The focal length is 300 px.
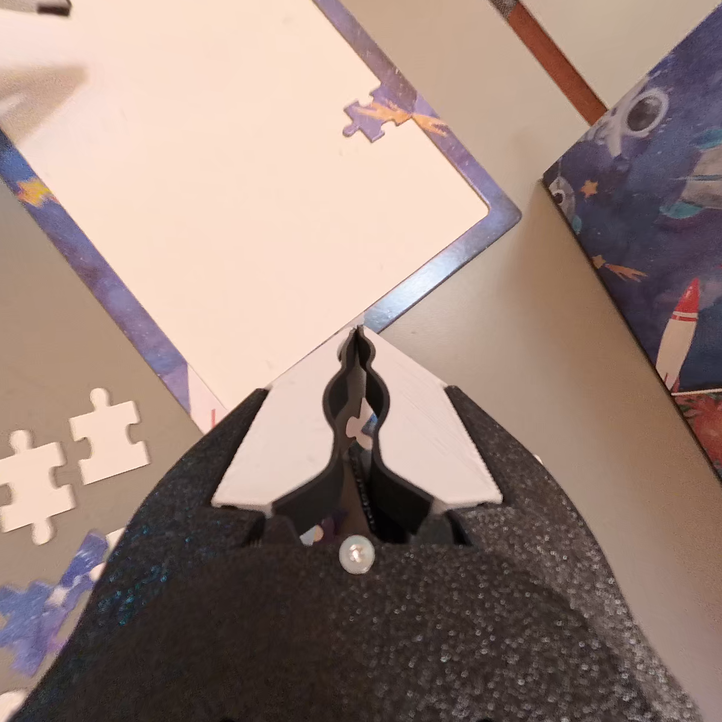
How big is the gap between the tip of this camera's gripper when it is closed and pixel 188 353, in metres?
0.09

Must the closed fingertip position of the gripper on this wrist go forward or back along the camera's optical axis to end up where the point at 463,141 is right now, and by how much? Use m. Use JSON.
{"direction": "forward", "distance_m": 0.035}

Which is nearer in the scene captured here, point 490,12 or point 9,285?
point 9,285

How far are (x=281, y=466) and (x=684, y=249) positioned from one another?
0.672 feet

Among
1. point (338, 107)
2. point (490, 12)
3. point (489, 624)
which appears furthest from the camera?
point (490, 12)

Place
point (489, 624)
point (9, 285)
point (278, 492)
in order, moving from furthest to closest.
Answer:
point (9, 285) → point (278, 492) → point (489, 624)

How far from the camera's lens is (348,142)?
0.18 metres

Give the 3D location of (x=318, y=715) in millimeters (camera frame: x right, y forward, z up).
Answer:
(-5, 37, -43)

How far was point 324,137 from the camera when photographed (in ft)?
0.58

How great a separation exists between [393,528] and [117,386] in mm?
152

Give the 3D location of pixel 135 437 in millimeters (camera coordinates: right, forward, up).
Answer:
(-108, 145, -36)

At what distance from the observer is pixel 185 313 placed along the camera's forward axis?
0.509 ft

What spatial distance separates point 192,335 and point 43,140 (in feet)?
0.43

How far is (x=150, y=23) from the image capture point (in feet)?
0.57

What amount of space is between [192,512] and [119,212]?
0.17 metres

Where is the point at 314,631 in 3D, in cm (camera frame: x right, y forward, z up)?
(-0.7, 4.3, -3.8)

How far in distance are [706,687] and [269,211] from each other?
1.106ft

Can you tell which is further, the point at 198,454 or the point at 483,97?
the point at 483,97

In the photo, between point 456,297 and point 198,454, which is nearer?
point 198,454

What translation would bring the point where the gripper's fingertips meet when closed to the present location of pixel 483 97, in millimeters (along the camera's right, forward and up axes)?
(79, 40, 152)

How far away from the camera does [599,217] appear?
0.17m

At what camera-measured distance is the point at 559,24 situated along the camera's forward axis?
206 millimetres

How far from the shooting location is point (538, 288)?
179 mm

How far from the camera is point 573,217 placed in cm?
18.1

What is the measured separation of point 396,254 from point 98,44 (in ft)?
0.67

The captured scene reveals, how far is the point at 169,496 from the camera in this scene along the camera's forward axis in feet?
0.21

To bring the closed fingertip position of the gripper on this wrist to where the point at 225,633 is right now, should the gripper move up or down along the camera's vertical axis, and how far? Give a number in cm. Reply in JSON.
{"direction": "down", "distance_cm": 5.4}
